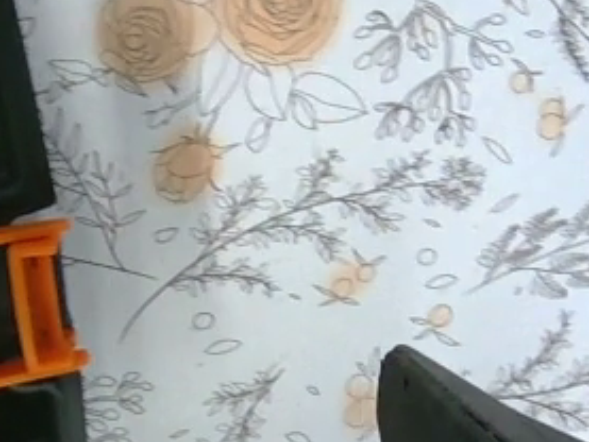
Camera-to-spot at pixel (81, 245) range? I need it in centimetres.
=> about 23.3 centimeters
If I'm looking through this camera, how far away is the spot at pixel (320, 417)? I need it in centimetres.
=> about 27.9 centimeters
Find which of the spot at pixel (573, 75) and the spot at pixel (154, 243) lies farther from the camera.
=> the spot at pixel (573, 75)
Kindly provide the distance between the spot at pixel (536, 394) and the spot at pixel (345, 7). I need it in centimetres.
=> about 16.1 centimeters
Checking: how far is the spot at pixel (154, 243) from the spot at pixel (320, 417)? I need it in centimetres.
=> about 8.6 centimeters
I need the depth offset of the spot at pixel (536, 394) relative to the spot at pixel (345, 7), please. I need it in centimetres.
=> about 6.5 centimeters
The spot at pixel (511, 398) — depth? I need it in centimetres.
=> about 31.3 centimeters
